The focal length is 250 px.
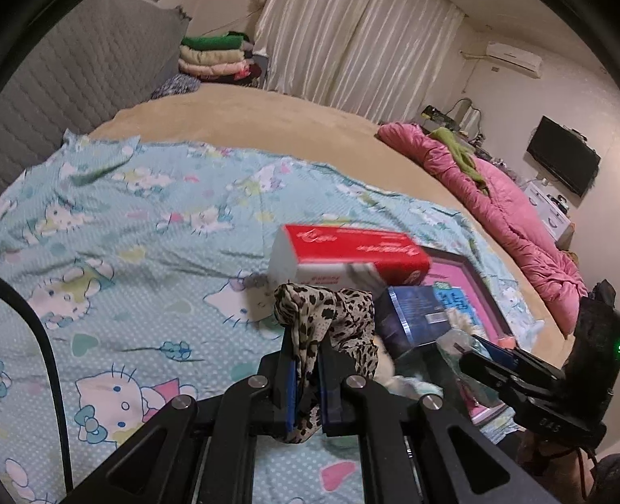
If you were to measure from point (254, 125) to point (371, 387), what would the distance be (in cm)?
81.7

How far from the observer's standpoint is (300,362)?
9.2 cm

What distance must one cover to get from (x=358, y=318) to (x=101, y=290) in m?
0.264

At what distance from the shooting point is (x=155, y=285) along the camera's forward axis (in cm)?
23.2

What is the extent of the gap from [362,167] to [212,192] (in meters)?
0.487

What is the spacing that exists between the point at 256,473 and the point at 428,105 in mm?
3738

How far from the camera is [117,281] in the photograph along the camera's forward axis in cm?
21.4

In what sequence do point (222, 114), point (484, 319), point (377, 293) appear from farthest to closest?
point (222, 114), point (484, 319), point (377, 293)

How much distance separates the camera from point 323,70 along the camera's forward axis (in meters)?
2.201

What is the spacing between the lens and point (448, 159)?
0.955 meters

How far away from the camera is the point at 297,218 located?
16.26 inches

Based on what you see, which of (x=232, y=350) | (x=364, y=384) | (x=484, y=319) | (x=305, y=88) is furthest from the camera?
(x=305, y=88)

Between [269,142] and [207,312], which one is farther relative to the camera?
[269,142]

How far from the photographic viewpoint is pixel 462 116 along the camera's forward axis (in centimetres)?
257.9

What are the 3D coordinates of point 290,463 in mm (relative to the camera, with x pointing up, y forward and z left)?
(-170, 146, 16)

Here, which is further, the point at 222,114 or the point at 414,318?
the point at 222,114

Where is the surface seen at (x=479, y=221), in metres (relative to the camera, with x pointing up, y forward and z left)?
(0.133, 0.806, -0.664)

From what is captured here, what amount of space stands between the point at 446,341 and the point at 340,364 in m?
0.140

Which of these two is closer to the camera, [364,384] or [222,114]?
[364,384]

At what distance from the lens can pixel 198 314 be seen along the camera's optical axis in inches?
8.91

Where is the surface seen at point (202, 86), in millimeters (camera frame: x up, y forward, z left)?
(1008, 1146, 634)

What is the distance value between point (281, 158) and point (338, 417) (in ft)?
1.850

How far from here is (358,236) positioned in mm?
273
